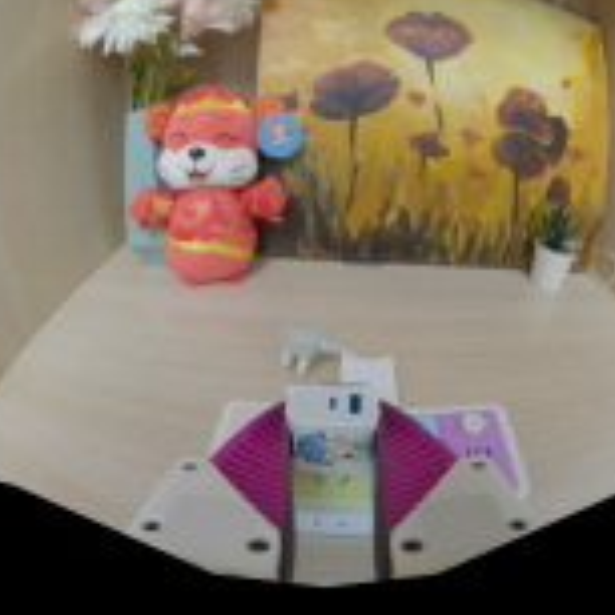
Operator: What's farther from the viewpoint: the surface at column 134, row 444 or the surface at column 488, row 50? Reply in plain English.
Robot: Given the surface at column 134, row 444 and the surface at column 488, row 50, the farther one from the lens is the surface at column 488, row 50.
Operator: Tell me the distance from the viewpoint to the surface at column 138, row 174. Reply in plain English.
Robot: The camera sees the surface at column 138, row 174 at a depth of 36.4 cm.
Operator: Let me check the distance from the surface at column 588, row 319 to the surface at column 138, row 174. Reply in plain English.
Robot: The real-world distance between the surface at column 588, row 319 and the surface at column 138, row 174 is approximately 57.2 cm.
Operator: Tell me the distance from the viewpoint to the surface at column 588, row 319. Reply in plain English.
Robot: In camera coordinates, the surface at column 588, row 319 has a depth of 32.3 cm.
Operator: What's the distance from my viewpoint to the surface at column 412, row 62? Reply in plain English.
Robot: The z-distance from the camera to the surface at column 412, row 62 is 32.5 cm.
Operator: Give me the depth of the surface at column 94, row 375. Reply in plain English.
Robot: The distance from the camera to the surface at column 94, row 375 comes out to 27.6 cm.
